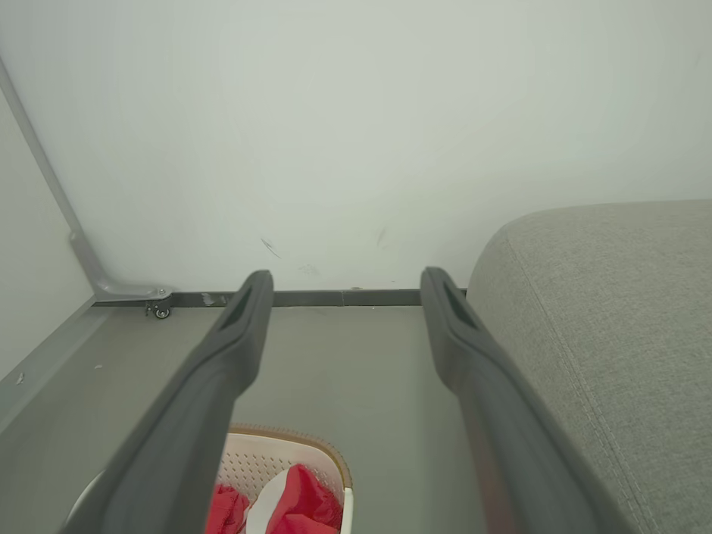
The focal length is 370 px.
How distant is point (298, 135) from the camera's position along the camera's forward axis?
2.413ft

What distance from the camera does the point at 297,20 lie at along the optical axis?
2.064 feet

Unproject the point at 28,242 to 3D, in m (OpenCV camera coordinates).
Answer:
(-0.723, -0.055, 0.757)

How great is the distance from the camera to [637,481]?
0.765 ft

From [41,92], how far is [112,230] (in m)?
0.333

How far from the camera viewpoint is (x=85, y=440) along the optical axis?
0.664 meters

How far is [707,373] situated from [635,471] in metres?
0.088

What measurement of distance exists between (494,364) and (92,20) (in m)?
0.912

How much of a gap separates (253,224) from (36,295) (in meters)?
0.508

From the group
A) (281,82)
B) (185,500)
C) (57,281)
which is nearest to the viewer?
(185,500)

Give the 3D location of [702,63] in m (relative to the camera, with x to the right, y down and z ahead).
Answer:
(0.552, -0.325, 0.612)

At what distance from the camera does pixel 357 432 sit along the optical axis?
647 mm

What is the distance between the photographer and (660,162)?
0.706m

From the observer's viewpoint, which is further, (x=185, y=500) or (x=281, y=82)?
(x=281, y=82)

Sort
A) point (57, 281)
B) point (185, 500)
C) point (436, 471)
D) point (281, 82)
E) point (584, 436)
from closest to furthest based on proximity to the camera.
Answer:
point (185, 500)
point (584, 436)
point (436, 471)
point (281, 82)
point (57, 281)

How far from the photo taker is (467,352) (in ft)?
0.276

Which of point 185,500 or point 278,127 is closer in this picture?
point 185,500

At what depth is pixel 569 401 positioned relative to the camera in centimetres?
29.9

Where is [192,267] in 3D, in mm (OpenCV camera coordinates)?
(-422, 2, 936)

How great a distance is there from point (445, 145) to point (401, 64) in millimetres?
167

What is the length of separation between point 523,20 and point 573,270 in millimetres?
451

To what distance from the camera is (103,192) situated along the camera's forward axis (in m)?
0.838
